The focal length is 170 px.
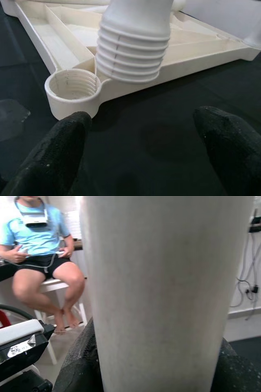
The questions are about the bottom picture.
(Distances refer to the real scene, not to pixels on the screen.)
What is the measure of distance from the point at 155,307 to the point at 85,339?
0.113 ft

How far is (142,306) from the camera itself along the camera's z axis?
2.05 inches

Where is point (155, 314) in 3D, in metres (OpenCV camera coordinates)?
(0.008, 0.007, 0.052)

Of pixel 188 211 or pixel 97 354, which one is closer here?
pixel 188 211

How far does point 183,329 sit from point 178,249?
0.084ft

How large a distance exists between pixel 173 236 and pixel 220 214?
0.044ft

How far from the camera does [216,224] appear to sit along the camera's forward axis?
0.04 meters

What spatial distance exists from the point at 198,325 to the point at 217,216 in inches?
1.30

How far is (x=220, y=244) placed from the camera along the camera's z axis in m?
0.05

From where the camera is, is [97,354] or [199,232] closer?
[199,232]

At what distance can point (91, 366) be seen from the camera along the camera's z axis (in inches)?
2.44

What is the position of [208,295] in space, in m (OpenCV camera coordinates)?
(0.024, 0.001, 0.051)

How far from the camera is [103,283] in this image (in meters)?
0.06

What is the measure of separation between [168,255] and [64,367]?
5.3 centimetres

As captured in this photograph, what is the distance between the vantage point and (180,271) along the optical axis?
0.155ft

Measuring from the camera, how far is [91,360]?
63 millimetres

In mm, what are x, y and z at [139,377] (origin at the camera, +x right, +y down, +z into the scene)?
(3, 31, 59)

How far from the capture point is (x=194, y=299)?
0.05 m

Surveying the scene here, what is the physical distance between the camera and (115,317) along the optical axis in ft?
0.18

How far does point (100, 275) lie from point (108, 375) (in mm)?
36

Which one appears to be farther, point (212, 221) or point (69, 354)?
point (69, 354)
